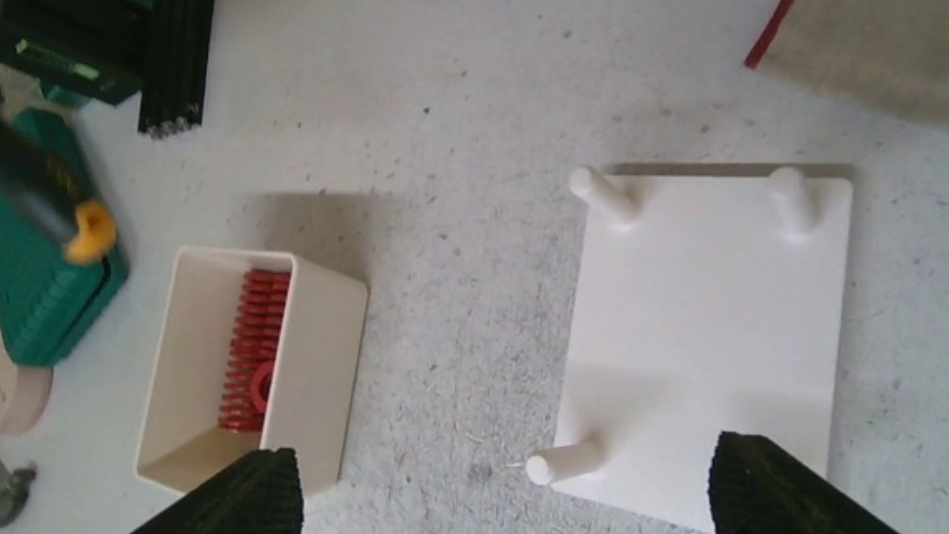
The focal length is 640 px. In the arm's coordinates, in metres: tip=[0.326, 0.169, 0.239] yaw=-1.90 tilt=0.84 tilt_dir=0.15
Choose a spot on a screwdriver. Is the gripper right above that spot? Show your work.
Screwdriver: at (37, 184)
Where the gripper would land: (730, 434)
Offset right in the image ≈ -0.272 m
Offset up in the image ≈ 0.112 m
Image right, in the arm's axes = (cos(yaw), sin(yaw)) = (cos(-1.90), sin(-1.90)) = (-0.323, -0.946)
Image up, in the arm's axes = (-sin(yaw), cos(yaw)) = (0.946, -0.323)
Move = offset right * image right + offset up * image up = -0.272 * (-0.323, -0.946) + 0.112 * (0.946, -0.323) = (0.194, 0.221) m
Target = tip + move = (0.326, 0.169) + (0.194, 0.221) = (0.520, 0.390) m
Distance to move = sqrt(0.194^2 + 0.221^2) = 0.294 m
Lined up (within 0.02 m)? 0.294 >= 0.02, so no
